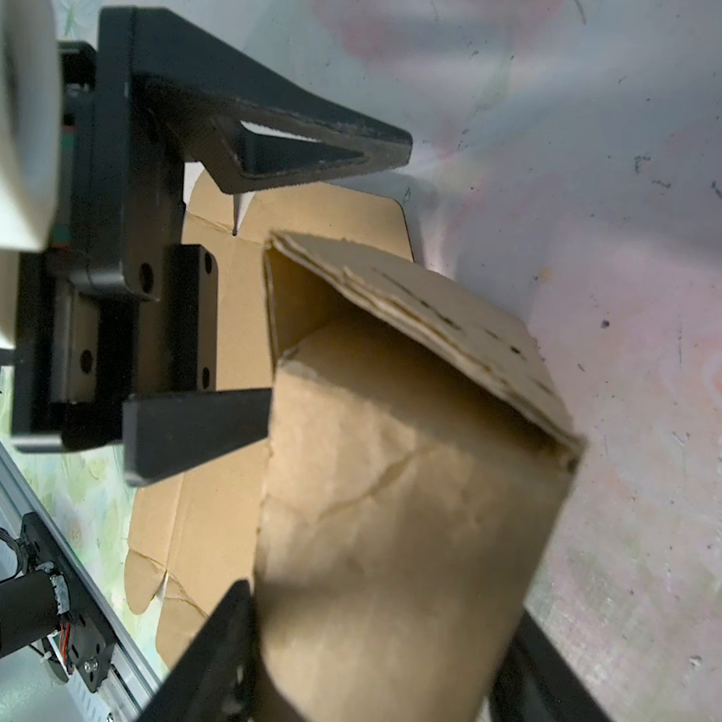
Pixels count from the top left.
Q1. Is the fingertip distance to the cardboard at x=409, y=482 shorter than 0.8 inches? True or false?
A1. false

